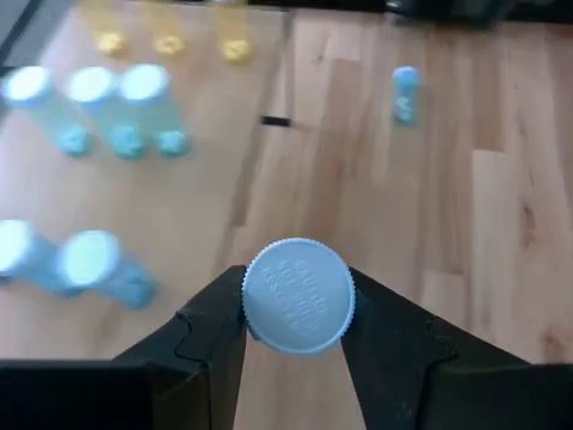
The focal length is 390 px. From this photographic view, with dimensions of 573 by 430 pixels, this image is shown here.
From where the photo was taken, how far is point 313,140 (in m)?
0.436

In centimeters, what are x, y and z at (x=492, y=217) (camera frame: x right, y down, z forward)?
(20.2, 0.3, 39.1)

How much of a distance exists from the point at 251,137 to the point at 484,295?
0.841 ft

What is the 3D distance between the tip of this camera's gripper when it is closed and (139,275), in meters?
0.133

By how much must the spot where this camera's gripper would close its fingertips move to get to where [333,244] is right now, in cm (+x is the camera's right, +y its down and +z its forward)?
(4.2, 0.9, 27.4)

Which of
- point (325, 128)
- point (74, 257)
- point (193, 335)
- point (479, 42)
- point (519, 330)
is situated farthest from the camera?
point (479, 42)

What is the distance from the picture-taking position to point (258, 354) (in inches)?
13.44

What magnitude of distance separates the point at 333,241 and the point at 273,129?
15.1cm

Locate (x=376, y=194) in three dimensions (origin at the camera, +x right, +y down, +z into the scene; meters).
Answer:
(0.092, -0.022, 0.406)

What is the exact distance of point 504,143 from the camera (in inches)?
16.78

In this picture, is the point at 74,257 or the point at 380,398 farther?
the point at 74,257

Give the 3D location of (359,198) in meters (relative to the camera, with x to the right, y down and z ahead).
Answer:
(0.075, -0.017, 0.404)

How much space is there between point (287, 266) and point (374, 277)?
0.295m

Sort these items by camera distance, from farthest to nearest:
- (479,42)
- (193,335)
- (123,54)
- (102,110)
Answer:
1. (479,42)
2. (123,54)
3. (102,110)
4. (193,335)

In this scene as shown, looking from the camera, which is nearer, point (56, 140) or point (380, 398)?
point (380, 398)

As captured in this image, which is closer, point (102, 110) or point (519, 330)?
point (102, 110)

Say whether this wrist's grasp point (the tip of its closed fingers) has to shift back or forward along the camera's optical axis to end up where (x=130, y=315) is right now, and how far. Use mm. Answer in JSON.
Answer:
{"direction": "forward", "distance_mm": 102}

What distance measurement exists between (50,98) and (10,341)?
14.3 centimetres

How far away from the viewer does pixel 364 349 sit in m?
0.085

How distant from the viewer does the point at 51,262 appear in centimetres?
19.1

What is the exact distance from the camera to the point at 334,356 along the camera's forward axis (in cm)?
34.0

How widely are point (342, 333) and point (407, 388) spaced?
22 millimetres

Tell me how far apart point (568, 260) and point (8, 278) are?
453 millimetres

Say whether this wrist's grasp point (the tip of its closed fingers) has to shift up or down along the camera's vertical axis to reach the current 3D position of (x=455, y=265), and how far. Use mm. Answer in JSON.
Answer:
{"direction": "down", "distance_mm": 28}

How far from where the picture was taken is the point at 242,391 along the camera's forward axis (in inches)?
12.94

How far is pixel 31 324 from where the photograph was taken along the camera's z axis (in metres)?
0.209

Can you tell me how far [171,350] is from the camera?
0.060 meters
